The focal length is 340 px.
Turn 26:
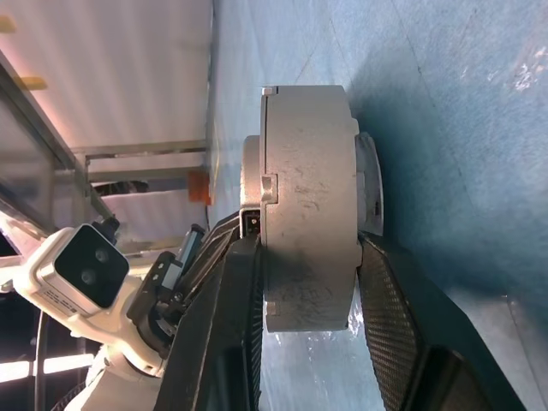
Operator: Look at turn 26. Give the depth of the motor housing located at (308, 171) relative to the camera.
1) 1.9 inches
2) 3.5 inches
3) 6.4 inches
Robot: 2) 3.5 inches
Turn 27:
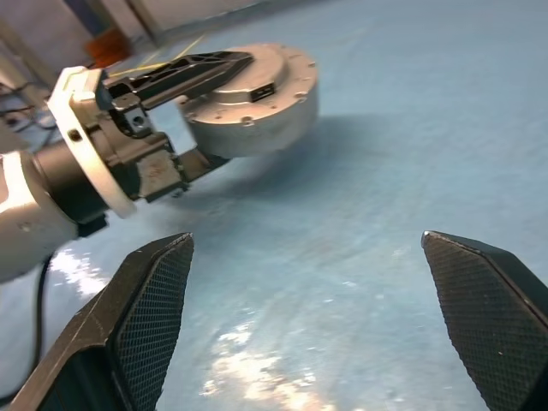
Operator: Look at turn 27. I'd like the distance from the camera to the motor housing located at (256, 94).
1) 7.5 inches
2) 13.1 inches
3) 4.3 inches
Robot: 1) 7.5 inches
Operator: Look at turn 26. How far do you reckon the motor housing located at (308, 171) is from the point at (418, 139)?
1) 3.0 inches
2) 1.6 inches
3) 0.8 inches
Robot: 2) 1.6 inches
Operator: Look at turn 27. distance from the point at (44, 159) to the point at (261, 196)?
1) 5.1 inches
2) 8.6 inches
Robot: 1) 5.1 inches
